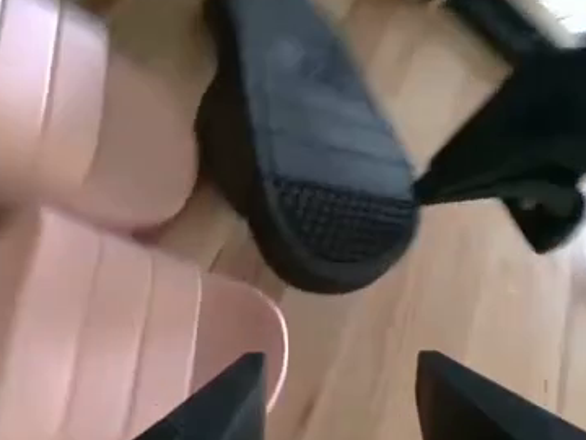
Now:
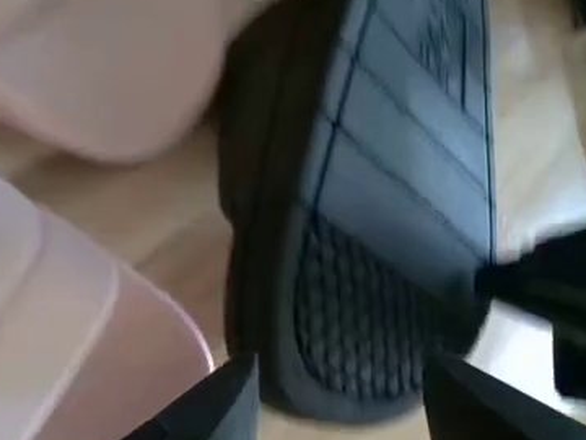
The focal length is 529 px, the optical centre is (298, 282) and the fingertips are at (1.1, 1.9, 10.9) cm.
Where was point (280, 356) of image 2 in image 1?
[302, 258]
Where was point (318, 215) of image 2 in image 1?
[278, 178]
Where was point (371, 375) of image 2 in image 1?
[368, 245]
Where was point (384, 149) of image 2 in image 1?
[304, 131]
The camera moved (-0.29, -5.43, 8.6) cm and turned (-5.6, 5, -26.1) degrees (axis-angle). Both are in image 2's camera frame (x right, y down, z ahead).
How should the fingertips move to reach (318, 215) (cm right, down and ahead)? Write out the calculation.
In image 1: (278, 178)
Lens distortion: small
Without the rotation = (278, 178) rotated by (5.6, -5, 26.1) degrees = (293, 116)
Shift in y = 116 - 215 = -99 px
Pixels from centre = 116 - 282 = -166 px
Depth = (focal length * move down - pixels from centre * move ahead) / shift = (529 * (-5.43) - (-166) * 8.6) / (-99) = (-2872.47 - (-1427.6)) / (-99) = -1444.87 / (-99) = 14.6 cm
Right of the camera = (x - centre x) * depth / focal length = (318 - 298) * 14.6 / 529 = 0.6 cm
Down from the camera = (y - centre y) * depth / focal length = (215 - 282) * 14.6 / 529 = -1.8 cm
From the fingertips = (right, down, depth) - fingertips = (0.6, -1.8, 14.6) - (1.1, 1.9, 10.9) = (-0.5, -3.7, 3.7) cm
Would the fingertips close on that exact spot? no
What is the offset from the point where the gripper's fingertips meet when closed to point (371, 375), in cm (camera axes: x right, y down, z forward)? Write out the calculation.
In image 1: (368, 245)
Lens distortion: small
Without the rotation = (368, 245) rotated by (5.6, -5, 26.1) degrees = (344, 219)
Shift in y = 219 - 375 = -156 px
Pixels from centre = 219 - 282 = -63 px
Depth = (focal length * move down - pixels from centre * move ahead) / shift = (529 * (-5.43) - (-63) * 8.6) / (-156) = (-2872.47 - (-541.8)) / (-156) = -2330.67 / (-156) = 14.9 cm
Right of the camera = (x - centre x) * depth / focal length = (371 - 298) * 14.9 / 529 = 2.1 cm
Down from the camera = (y - centre y) * depth / focal length = (375 - 282) * 14.9 / 529 = 2.6 cm
From the fingertips = (right, down, depth) - fingertips = (2.1, 2.6, 14.9) - (1.1, 1.9, 10.9) = (1.0, 0.7, 4.0) cm
Would the fingertips close on that exact spot? no
